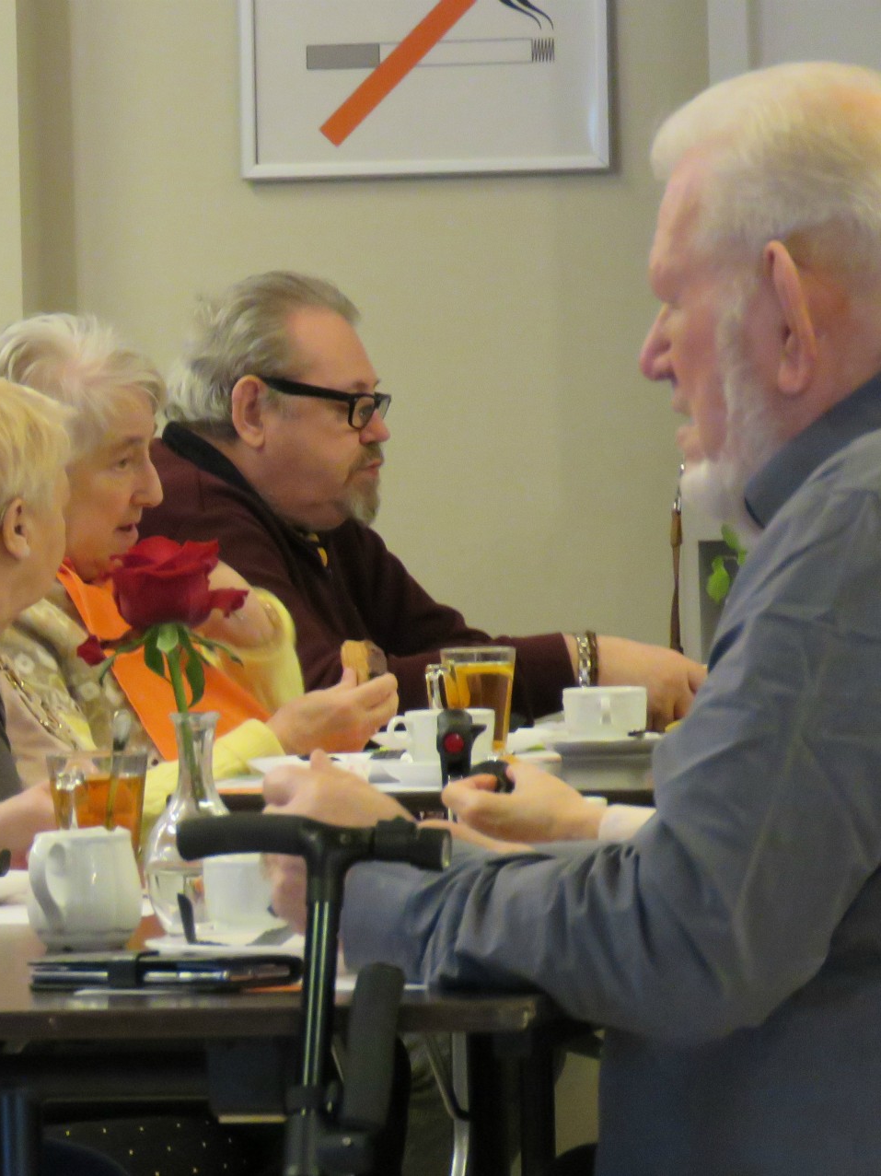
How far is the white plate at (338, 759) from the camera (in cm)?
635.0
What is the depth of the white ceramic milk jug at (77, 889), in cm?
504.9
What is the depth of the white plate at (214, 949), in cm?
495.2
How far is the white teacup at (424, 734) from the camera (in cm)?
644.1
